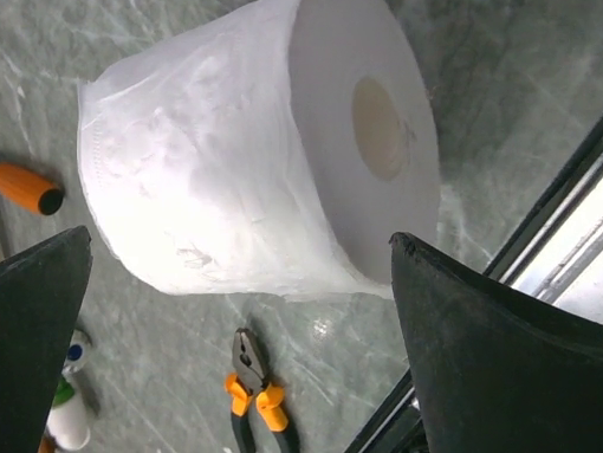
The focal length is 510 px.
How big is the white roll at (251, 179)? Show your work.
Physical size ≈ 13.2 cm
Edges: (109, 245), (427, 100)
Size in pixels = √((427 - 109)² + (245 - 100)²) = 349 px
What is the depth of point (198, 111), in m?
0.15
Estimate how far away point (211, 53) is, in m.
0.16
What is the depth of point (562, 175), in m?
0.21
